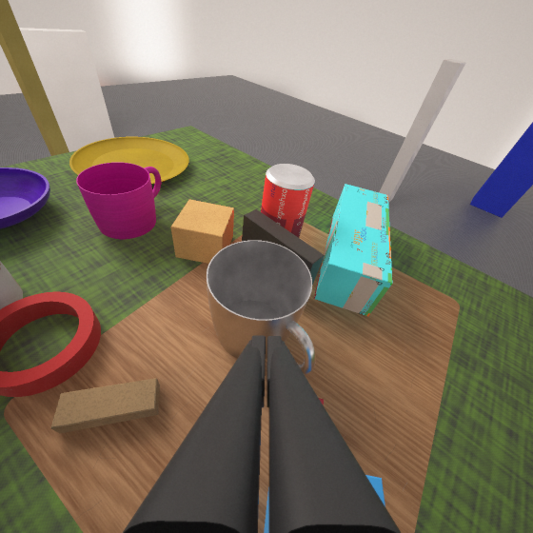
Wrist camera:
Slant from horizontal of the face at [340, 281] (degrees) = 90
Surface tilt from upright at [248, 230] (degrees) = 0
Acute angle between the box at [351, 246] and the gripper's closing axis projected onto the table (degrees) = 73
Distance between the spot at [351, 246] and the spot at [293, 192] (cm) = 10.2
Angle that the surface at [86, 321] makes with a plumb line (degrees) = 90
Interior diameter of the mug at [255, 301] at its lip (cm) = 9.8
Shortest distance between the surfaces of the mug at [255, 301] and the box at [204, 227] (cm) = 6.1
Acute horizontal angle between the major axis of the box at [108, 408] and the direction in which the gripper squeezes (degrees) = 13
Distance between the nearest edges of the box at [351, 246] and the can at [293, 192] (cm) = 4.6
